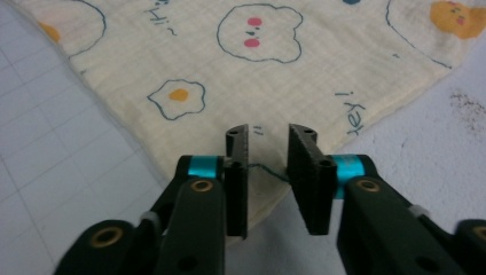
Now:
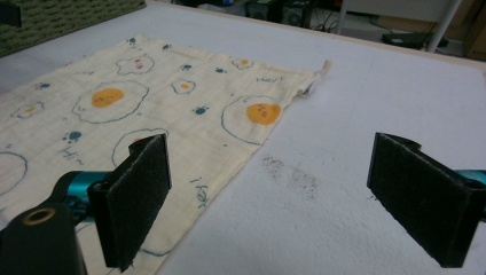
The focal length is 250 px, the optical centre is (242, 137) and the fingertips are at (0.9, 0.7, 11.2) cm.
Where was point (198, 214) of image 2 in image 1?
[345, 143]
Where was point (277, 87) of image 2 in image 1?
out of view
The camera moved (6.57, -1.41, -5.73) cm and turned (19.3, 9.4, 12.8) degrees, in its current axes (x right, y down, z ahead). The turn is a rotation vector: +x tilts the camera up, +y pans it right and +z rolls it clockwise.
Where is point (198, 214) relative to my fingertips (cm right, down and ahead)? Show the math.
In image 1: (345, 143)
Lens distortion: small
Without the rotation = (345, 143) rotated by (-19.3, -9.4, -12.8) degrees = (312, 209)
Disparity in x = 312 − 198 = 114 px
Pixels from centre = 312 − 242 = 70 px
Depth = (focal length × move right − pixels from centre × move ahead) ÷ disparity = (250 × 6.57 − 70 × (-5.73)) ÷ 114 = (1642.5 − (-401.1)) ÷ 114 = 2043.6 ÷ 114 = 17.9 cm
Right of the camera = (x − centre x) × depth ÷ focal length = (198 − 242) × 17.9 ÷ 250 = -3.2 cm
Down from the camera = (y − centre y) × depth ÷ focal length = (214 − 137) × 17.9 ÷ 250 = 5.5 cm
Offset = (right, down, depth) − fingertips = (-3.2, 5.5, 17.9) − (0.9, 0.7, 11.2) = (-4.1, 4.8, 6.7) cm
Between the fingers? no
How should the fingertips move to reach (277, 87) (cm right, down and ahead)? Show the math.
In image 1: out of view, so can't triangulate
Depth ≈ 29.1 cm
Right of the camera = (x − centre x) × depth ÷ focal length = (277 − 242) × 29.1 ÷ 250 = 4.1 cm
Down from the camera = (y − centre y) × depth ÷ focal length = (87 − 137) × 29.1 ÷ 250 = -5.8 cm
Offset = (right, down, depth) − fingertips = (4.1, -5.8, 29.1) − (0.9, 0.7, 11.2) = (3.2, -6.5, 17.9) cm
Between the fingers? no
